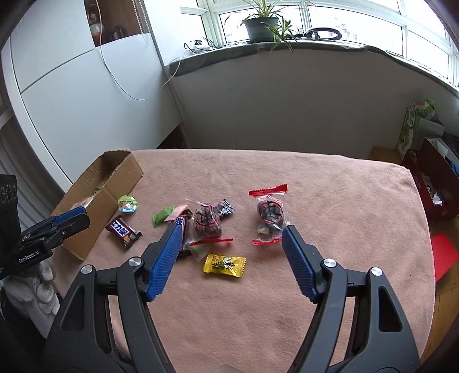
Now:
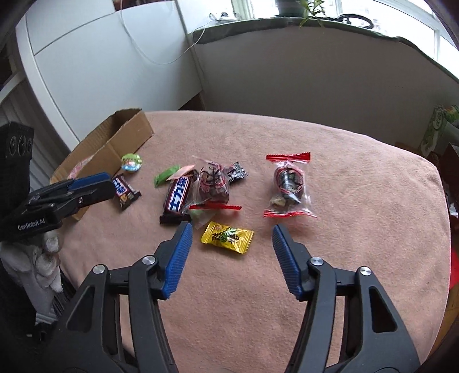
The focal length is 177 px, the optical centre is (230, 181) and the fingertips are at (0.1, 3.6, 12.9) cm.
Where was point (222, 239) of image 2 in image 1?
[221, 268]
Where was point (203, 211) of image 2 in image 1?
[201, 246]
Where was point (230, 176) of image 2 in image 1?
[220, 213]
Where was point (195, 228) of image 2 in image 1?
[196, 260]
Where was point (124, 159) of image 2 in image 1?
[121, 201]
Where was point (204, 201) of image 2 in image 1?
[201, 238]
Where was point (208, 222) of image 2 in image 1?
[207, 255]
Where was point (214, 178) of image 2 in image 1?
[207, 218]
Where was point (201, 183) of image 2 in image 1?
[196, 223]
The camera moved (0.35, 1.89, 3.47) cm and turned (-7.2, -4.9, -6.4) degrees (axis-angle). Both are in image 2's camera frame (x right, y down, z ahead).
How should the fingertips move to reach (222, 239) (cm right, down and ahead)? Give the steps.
Same point in image 1: (221, 268)
Lens distortion: small
Without the rotation = (221, 268) rotated by (7.2, 4.9, 6.4) degrees = (228, 241)
Shift in x = 228 − 222 = 6 px, too small to triangulate
Depth ≈ 16.4 cm
Right of the camera ≈ -0.7 cm
Down from the camera ≈ 5.7 cm
Offset = (right, down, depth) − fingertips = (-0.7, 5.7, 16.4) − (0.1, 3.6, 12.9) = (-0.8, 2.1, 3.5) cm
Between the fingers? no
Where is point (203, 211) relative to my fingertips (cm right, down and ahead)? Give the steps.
Same point in image 1: (201, 246)
Lens distortion: small
Without the rotation = (201, 246) rotated by (7.2, 4.9, 6.4) degrees = (212, 219)
Shift in x = 212 − 203 = 9 px, too small to triangulate
Depth ≈ 18.8 cm
Right of the camera = (x − centre x) × depth / focal length = (203 − 230) × 18.8 / 177 = -2.9 cm
Down from the camera = (y − centre y) × depth / focal length = (211 − 181) × 18.8 / 177 = 3.2 cm
Offset = (right, down, depth) − fingertips = (-2.9, 3.2, 18.8) − (0.1, 3.6, 12.9) = (-3.0, -0.4, 5.9) cm
Between the fingers? no
